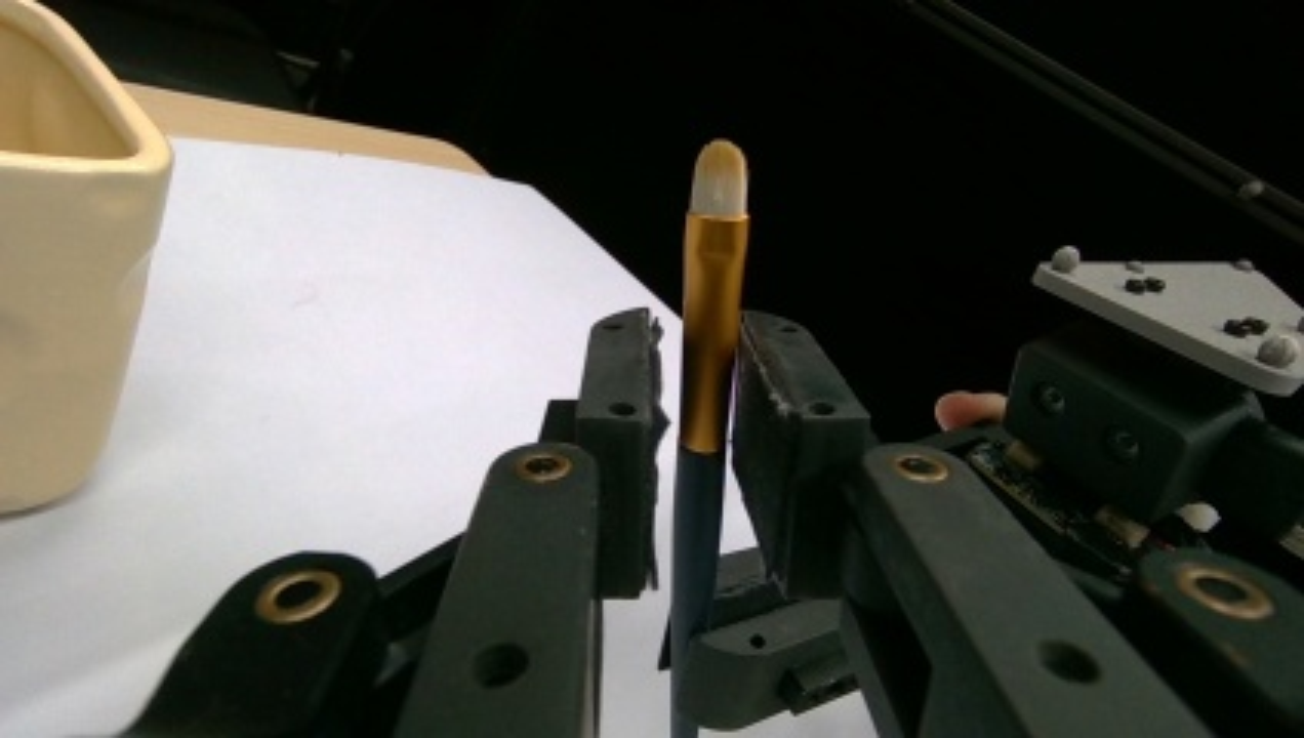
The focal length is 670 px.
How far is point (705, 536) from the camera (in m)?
0.113
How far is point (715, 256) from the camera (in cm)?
8.6
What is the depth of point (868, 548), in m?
0.072
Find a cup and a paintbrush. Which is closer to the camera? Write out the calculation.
Cup: at (66, 376), depth ≈ 15.4 cm
Paintbrush: at (718, 204), depth ≈ 8.8 cm
Depths: 8.8 < 15.4
Answer: paintbrush
